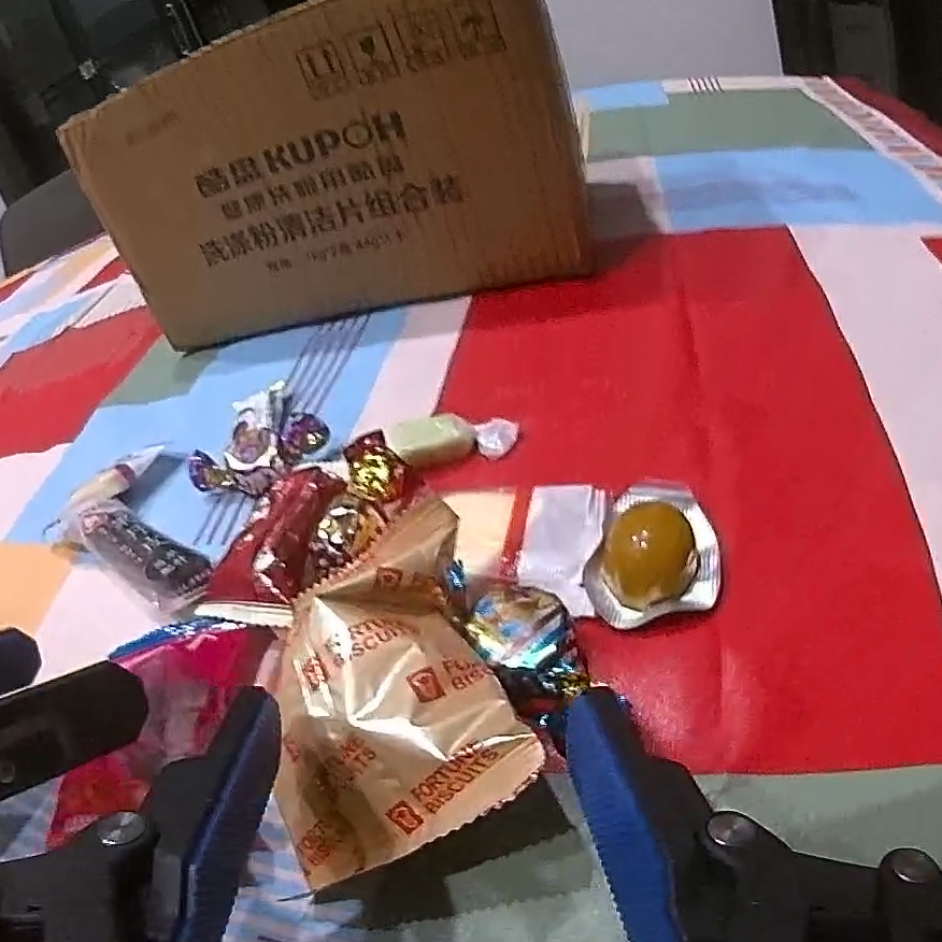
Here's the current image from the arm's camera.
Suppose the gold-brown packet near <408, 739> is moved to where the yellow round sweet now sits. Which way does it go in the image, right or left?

right

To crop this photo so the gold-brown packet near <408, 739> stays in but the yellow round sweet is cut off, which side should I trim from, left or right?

right

